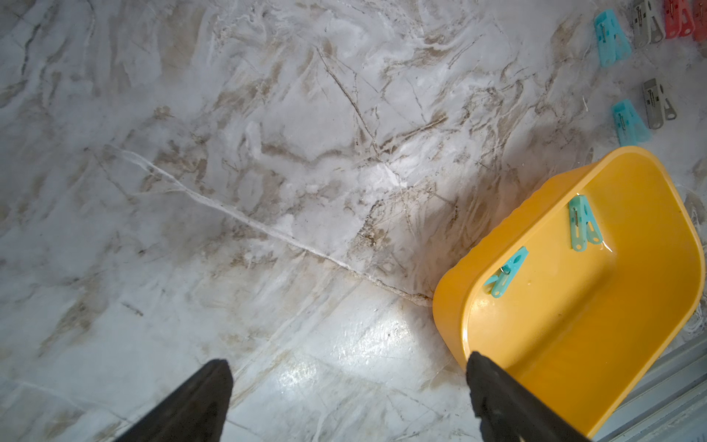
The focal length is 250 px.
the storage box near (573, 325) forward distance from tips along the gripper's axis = 14cm
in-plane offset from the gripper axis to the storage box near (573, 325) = right by 25cm, then down by 13cm
